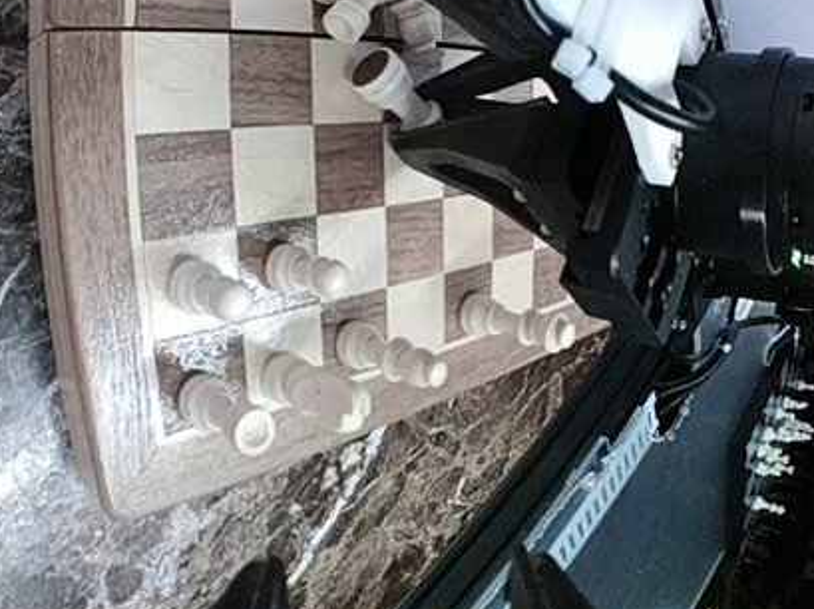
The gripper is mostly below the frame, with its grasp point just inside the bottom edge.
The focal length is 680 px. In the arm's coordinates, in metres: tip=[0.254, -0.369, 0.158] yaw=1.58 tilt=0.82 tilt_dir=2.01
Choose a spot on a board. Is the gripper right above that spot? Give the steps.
Board: at (203, 132)
Spot straight below the gripper: (101, 392)
Offset right in the image ≈ 0.037 m
Offset up in the image ≈ 0.072 m
Image right, in the arm's axes = (cos(yaw), sin(yaw)) = (cos(1.58), sin(1.58)) = (-0.009, 1.000)
Image up, in the arm's axes = (-sin(yaw), cos(yaw)) = (-1.000, -0.009)
Move = offset right × image right + offset up × image up = 0.037 × (-0.009, 1.000) + 0.072 × (-1.000, -0.009) = (-0.072, 0.036) m
New position = tip + move = (0.254, -0.369) + (-0.072, 0.036) = (0.182, -0.333) m
Length of the move = √((-0.072)² + 0.036²) = 0.080 m
Lined up (within 0.02 m)? 0.080 ≥ 0.02, so no
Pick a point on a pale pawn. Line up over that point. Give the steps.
Pale pawn: at (363, 347)
Spot straight below the gripper: (101, 392)
Offset right in the image ≈ 0.088 m
Offset up in the image ≈ -0.001 m
Image right, in the arm's axes = (cos(yaw), sin(yaw)) = (cos(1.58), sin(1.58)) = (-0.009, 1.000)
Image up, in the arm's axes = (-sin(yaw), cos(yaw)) = (-1.000, -0.009)
Move = offset right × image right + offset up × image up = 0.088 × (-0.009, 1.000) + (-0.001) × (-1.000, -0.009) = (0.000, 0.088) m
New position = tip + move = (0.254, -0.369) + (0.000, 0.088) = (0.254, -0.281) m
Length of the move = √(0.000² + 0.088²) = 0.088 m
Already lined up (within 0.02 m)? 0.088 ≥ 0.02, so no
